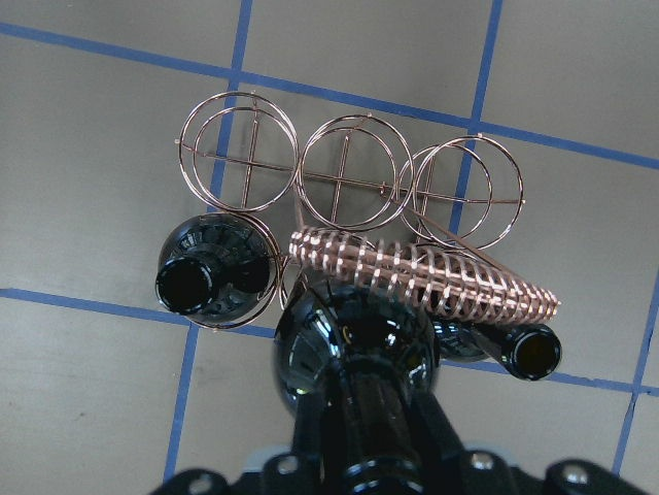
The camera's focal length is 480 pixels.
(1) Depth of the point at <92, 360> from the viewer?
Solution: 46.8cm
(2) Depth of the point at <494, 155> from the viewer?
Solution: 48.5cm
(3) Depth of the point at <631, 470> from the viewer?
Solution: 53.5cm
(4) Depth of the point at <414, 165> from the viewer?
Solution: 47.4cm
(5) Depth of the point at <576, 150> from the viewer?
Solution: 49.1cm
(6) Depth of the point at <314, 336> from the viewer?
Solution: 18.5cm
